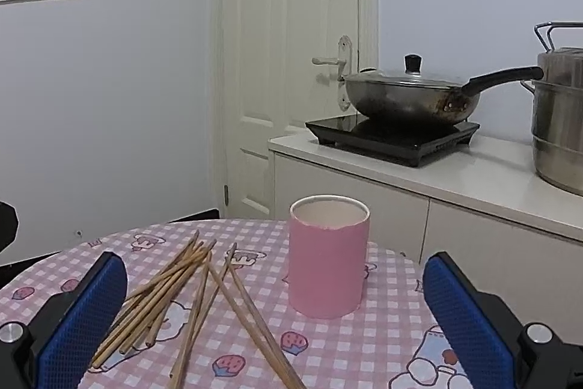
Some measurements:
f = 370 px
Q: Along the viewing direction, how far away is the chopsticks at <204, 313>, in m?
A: about 0.358 meters
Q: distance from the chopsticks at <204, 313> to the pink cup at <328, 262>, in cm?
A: about 14.2 centimeters
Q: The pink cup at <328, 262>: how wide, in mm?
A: about 78 millimeters
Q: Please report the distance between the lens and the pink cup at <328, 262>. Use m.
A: about 0.336 meters
